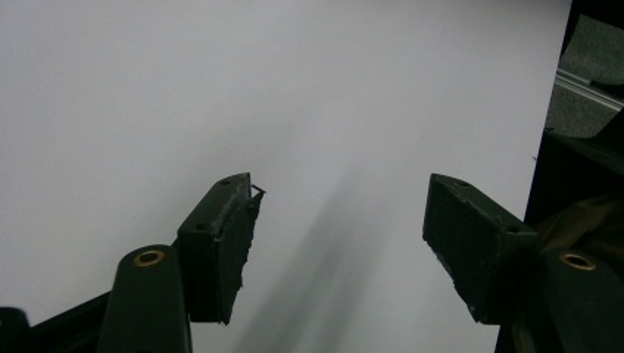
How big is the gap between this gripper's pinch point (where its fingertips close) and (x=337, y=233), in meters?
0.067

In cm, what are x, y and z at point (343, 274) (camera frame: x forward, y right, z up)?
(16.6, 1.6, -5.1)

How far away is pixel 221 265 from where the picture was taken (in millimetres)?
71

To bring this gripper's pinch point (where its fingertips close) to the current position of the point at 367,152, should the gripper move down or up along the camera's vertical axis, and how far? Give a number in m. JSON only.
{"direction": "up", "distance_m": 0.023}

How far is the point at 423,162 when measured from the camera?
0.202 m

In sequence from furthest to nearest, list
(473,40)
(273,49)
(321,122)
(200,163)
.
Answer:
1. (473,40)
2. (273,49)
3. (321,122)
4. (200,163)

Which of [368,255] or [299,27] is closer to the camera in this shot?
[368,255]

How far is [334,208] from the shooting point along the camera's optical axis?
18.3cm

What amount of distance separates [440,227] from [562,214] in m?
0.269

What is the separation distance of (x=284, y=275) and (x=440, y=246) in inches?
3.57

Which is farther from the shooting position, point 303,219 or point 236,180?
point 303,219

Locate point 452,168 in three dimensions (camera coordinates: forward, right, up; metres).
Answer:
(0.203, 0.089, 0.005)

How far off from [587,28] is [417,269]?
2070 mm

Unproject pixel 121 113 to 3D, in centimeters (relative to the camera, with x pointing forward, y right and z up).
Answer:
(19.8, -11.9, 3.9)

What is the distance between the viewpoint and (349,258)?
0.170 meters

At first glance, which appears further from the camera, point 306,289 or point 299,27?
point 299,27

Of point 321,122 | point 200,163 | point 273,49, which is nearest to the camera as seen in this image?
point 200,163

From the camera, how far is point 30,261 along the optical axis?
0.154 m

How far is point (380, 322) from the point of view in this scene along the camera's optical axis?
0.156 meters

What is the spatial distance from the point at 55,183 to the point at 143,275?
157 mm

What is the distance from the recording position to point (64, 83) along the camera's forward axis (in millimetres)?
205

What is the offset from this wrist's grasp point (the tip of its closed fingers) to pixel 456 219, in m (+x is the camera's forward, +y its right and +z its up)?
(-0.027, 0.030, -0.004)

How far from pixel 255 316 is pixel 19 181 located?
5.81 inches

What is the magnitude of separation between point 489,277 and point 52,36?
0.965 feet

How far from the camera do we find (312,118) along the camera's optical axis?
0.210 meters

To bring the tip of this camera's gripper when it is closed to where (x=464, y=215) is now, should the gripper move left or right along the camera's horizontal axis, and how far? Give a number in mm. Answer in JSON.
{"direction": "right", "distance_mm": 30}

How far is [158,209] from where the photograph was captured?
0.565 ft
